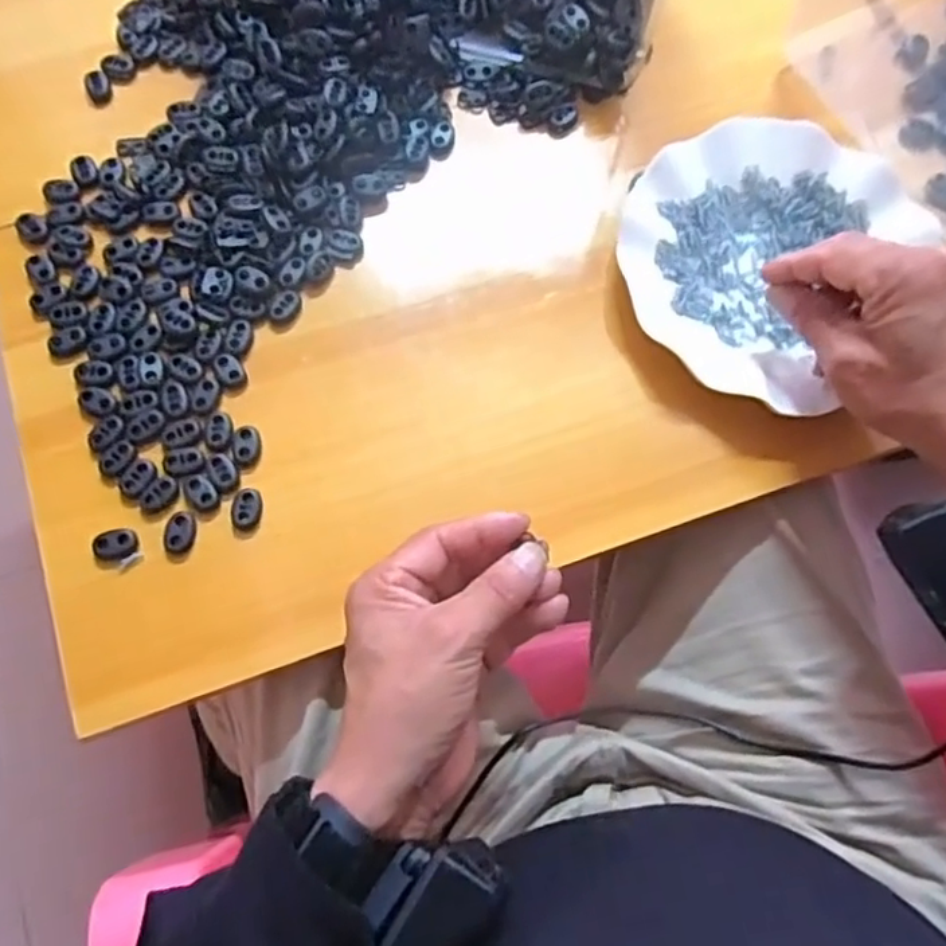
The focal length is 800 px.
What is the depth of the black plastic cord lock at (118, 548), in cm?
40.2
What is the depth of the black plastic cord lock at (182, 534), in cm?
40.5
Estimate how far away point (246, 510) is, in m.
0.408
